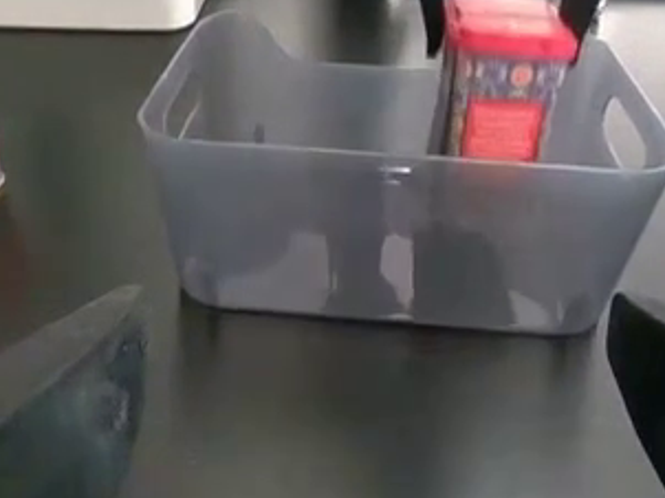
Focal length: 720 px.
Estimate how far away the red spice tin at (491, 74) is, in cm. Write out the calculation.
Physical size ~ 4.7 cm
Opposite edges: (444, 70), (562, 81)
Size in the image = sqrt((562 - 444)**2 + (81 - 70)**2) = 119 px
Depth = focal length * physical size / size in the image = 720 * 4.7 / 119 = 28.4 cm
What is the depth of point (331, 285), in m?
0.30
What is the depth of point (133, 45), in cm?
56.9
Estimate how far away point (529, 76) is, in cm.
28.2
